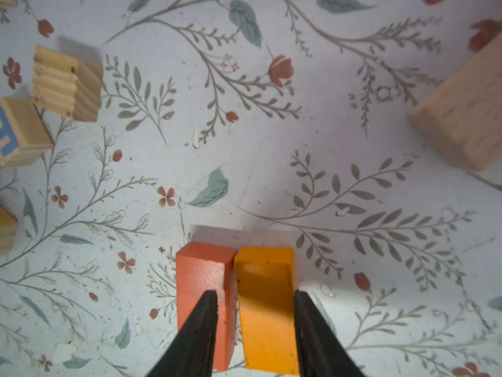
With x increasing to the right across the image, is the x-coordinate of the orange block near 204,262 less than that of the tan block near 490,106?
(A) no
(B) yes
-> (B)
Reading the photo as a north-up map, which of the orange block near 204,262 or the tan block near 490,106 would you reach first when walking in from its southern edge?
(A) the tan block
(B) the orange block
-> (B)
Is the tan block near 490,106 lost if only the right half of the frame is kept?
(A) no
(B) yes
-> (A)
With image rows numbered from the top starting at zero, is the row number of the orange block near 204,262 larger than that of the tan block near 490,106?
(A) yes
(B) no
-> (A)
